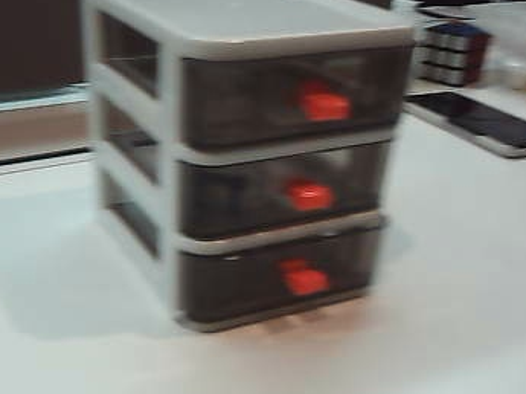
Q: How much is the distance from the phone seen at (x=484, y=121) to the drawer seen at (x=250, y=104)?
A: 18.3 in
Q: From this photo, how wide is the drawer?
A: 1.5 in
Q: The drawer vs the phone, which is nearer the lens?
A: the drawer
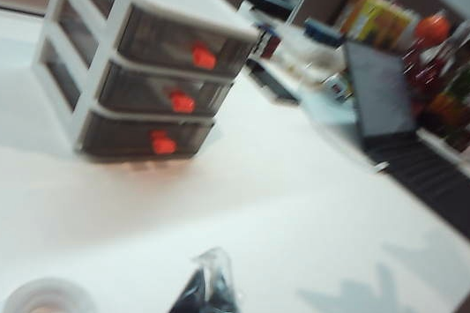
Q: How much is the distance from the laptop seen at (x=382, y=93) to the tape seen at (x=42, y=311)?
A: 27.7 in
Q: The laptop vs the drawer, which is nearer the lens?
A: the drawer
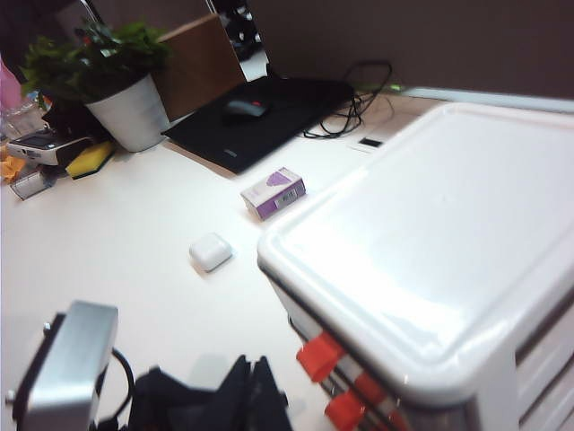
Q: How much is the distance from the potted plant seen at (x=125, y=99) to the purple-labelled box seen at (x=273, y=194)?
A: 19.9 in
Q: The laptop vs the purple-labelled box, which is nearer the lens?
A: the purple-labelled box
